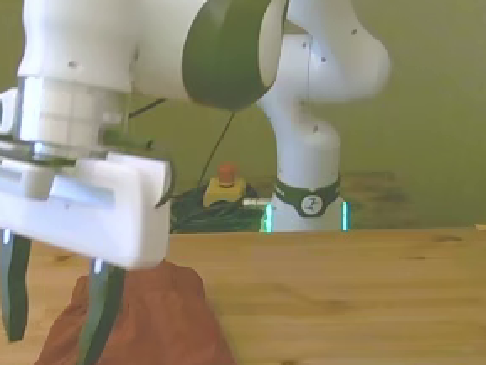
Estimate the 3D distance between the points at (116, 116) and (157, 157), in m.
0.05
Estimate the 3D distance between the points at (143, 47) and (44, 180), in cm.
13.4
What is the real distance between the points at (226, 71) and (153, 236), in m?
0.14
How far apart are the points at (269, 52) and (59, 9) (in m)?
0.17
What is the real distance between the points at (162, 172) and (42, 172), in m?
0.11
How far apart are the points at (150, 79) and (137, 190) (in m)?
0.13
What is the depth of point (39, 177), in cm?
52.5
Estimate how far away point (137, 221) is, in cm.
47.0
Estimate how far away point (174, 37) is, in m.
0.52
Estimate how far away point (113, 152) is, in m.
0.49
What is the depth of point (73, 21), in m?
0.46
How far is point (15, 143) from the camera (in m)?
0.52
